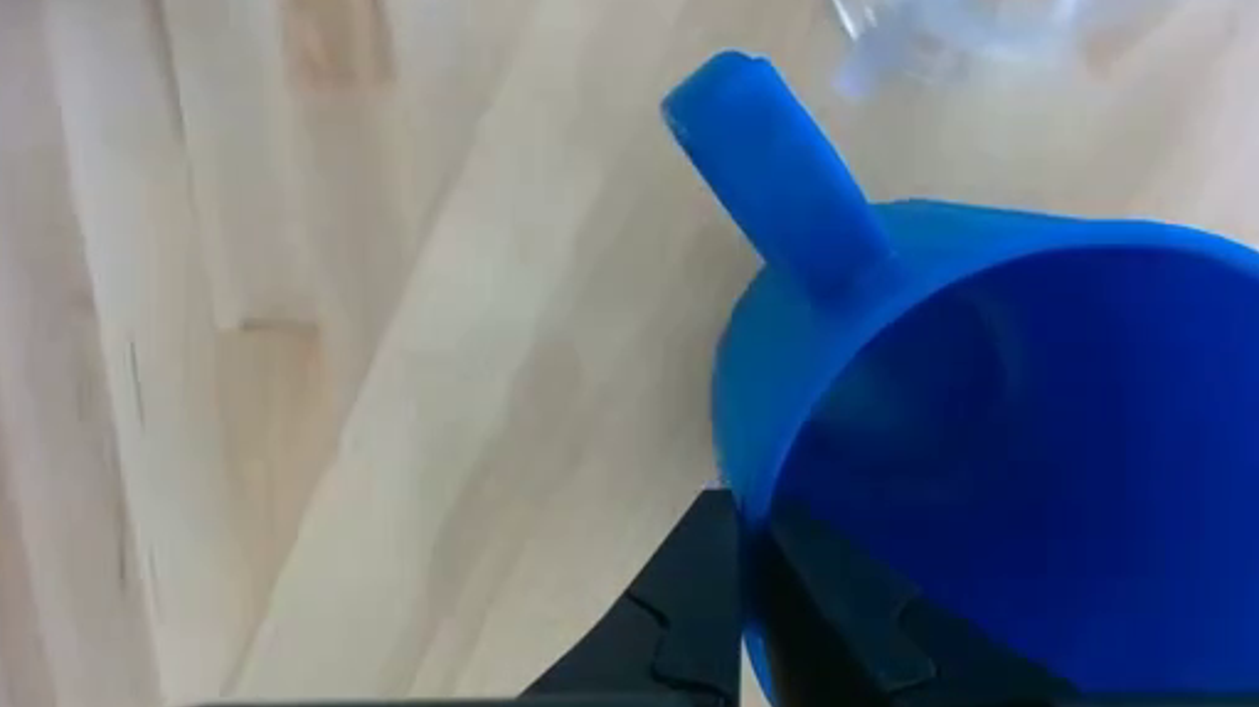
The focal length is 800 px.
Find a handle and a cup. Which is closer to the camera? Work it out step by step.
Handle: at (737, 121), depth ≈ 9.9 cm
Cup: at (1063, 402), depth ≈ 15.2 cm
Depths: 9.9 < 15.2
Closer to the camera: handle
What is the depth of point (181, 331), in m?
0.323
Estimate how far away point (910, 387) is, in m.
0.166
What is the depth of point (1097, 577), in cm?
14.2
